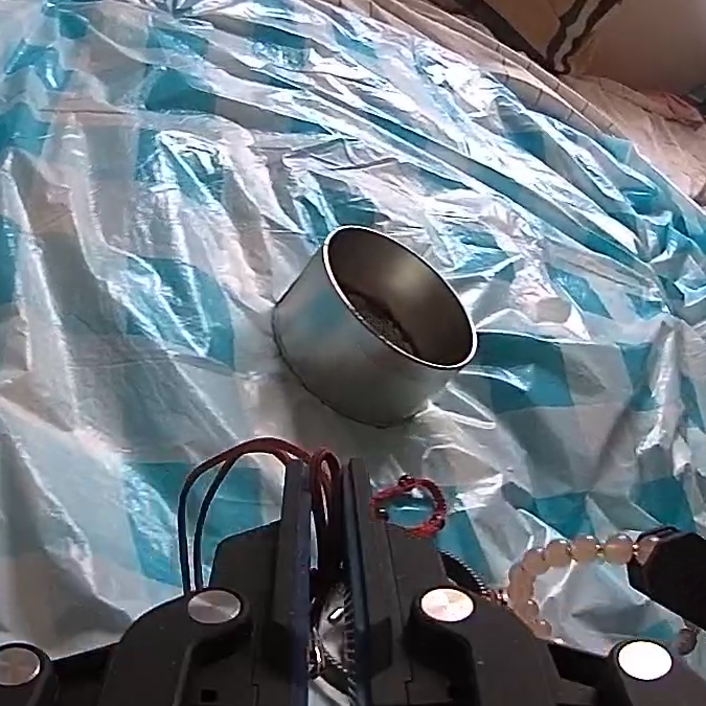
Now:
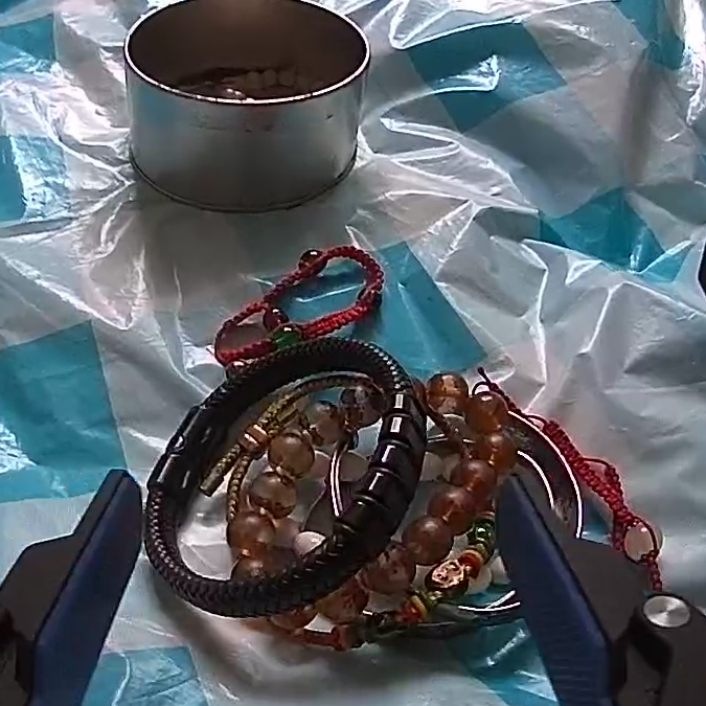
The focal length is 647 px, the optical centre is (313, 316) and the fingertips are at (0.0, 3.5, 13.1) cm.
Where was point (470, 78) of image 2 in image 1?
[512, 375]
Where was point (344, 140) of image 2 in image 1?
[429, 394]
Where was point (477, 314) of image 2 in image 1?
[491, 551]
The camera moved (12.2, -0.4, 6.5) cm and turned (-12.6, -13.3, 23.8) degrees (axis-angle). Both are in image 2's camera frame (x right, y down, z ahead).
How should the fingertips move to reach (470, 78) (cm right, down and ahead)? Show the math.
In image 1: (512, 375)
Lens distortion: large, but it mostly cancels out here
Corrected for the turn = (512, 375) rotated by (12.6, 13.3, -23.8) degrees = (671, 103)
Disparity in x = 671 − 470 = 201 px
Pixels from centre = 671 − 313 = 358 px
Depth = (focal length × move right − pixels from centre × move ahead) / disparity = (647 × 12.2 − 358 × 6.5) / 201 = (7893.4 − 2327) / 201 = 5566.4 / 201 = 27.7 cm
Right of the camera ≈ 7.2 cm
Down from the camera ≈ -10.9 cm
From the fingertips = (right, down, depth) − fingertips = (7.2, -10.9, 27.7) − (0.0, 3.5, 13.1) = (7.2, -14.4, 14.6) cm
Is that point where the fingertips would close? no
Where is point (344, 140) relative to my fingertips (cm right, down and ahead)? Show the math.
In image 1: (429, 394)
Lens distortion: small
Corrected for the turn = (429, 394) rotated by (12.6, 13.3, -23.8) degrees = (585, 164)
Disparity in x = 585 − 344 = 241 px
Pixels from centre = 585 − 313 = 272 px
Depth = (focal length × move right − pixels from centre × move ahead) / disparity = (647 × 12.2 − 272 × 6.5) / 241 = (7893.4 − 1768) / 241 = 6125.4 / 241 = 25.4 cm
Right of the camera ≈ 1.2 cm
Down from the camera ≈ -7.1 cm
From the fingertips = (right, down, depth) − fingertips = (1.2, -7.1, 25.4) − (0.0, 3.5, 13.1) = (1.2, -10.6, 12.3) cm
Is that point where the fingertips would close? no
